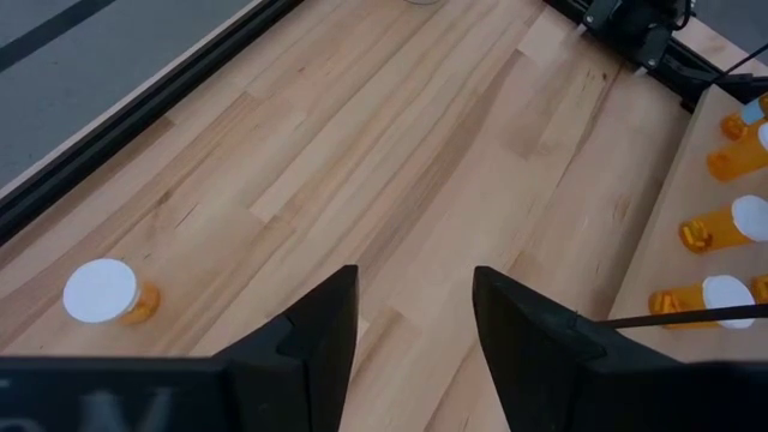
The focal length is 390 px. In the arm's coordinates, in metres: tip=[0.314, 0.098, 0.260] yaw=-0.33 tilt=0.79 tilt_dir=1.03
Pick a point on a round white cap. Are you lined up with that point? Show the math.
Round white cap: at (750, 205)
Going straight down, the gripper lands at: (336, 360)
Error right in the image ≈ 0.382 m
Error up in the image ≈ 0.136 m
Image right, in the arm's axes = (cos(yaw), sin(yaw)) = (cos(-0.33), sin(-0.33)) = (0.946, -0.324)
Image up, in the arm's axes = (-sin(yaw), cos(yaw)) = (0.324, 0.946)
Move = error right × image right + error up × image up = 0.382 × (0.946, -0.324) + 0.136 × (0.324, 0.946) = (0.405, 0.005) m
Target = tip + move = (0.314, 0.098) + (0.405, 0.005) = (0.719, 0.103) m
Length of the move = √(0.405² + 0.005²) = 0.405 m
Lined up (within 0.02 m)? 0.405 ≥ 0.02, so no
